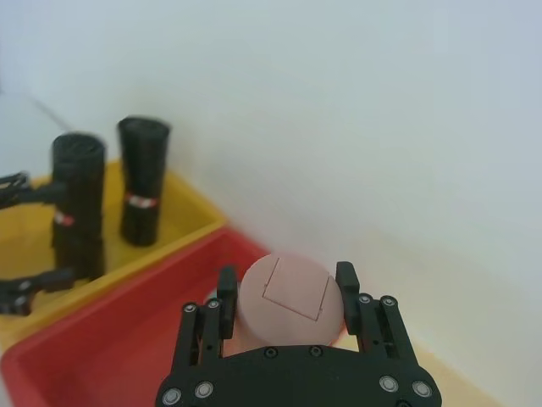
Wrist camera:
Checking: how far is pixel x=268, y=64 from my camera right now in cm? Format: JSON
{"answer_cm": 31.8}

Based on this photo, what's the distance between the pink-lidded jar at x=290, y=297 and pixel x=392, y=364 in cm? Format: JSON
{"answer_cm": 4.8}

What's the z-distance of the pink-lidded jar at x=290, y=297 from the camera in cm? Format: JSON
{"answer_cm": 13.6}

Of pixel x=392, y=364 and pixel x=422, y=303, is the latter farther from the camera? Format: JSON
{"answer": true}

